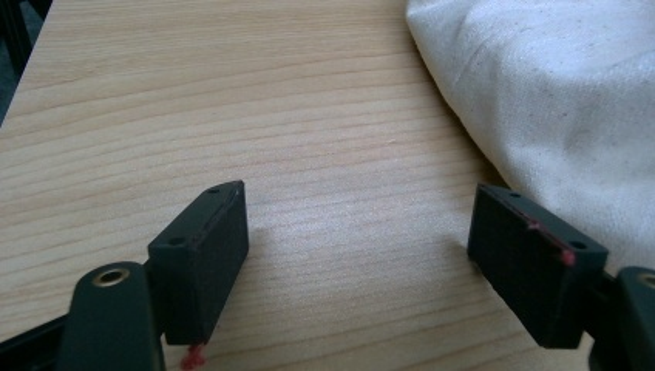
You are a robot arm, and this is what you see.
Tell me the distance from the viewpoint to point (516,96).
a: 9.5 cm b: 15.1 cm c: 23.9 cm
b

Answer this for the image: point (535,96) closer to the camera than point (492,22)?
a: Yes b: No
a

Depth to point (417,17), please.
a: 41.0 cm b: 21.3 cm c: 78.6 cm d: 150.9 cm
b

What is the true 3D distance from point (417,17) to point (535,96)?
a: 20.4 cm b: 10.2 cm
b

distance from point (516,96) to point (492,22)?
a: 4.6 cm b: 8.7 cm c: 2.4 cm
a

